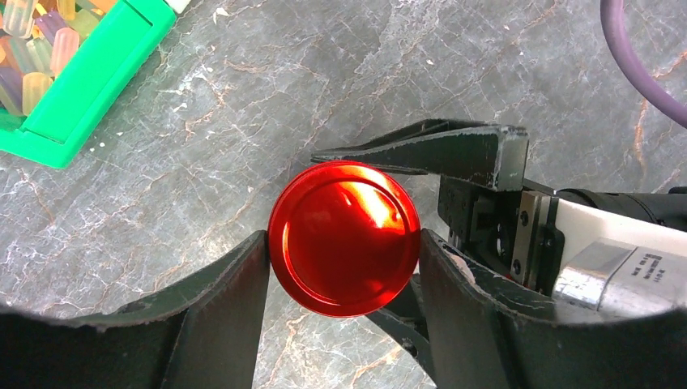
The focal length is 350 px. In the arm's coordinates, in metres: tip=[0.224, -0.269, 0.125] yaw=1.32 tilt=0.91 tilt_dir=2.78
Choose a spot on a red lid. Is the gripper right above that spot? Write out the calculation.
Red lid: pixel (344, 237)
Spot straight below the gripper: (344, 239)
Gap right in the image ≈ -0.002 m
Gap up in the image ≈ 0.003 m
Image right, in the arm's axes = (cos(yaw), sin(yaw)) = (cos(1.32), sin(1.32)) = (0.248, 0.969)
Image up, in the arm's axes = (-sin(yaw), cos(yaw)) = (-0.969, 0.248)
Move = gap right × image right + gap up × image up = -0.002 × (0.248, 0.969) + 0.003 × (-0.969, 0.248) = (-0.003, -0.001) m
New position = tip + move = (0.224, -0.269) + (-0.003, -0.001) = (0.221, -0.270) m
Distance to move = √((-0.003)² + (-0.001)²) = 0.003 m
Lined up (within 0.02 m)? 0.003 < 0.02, so yes
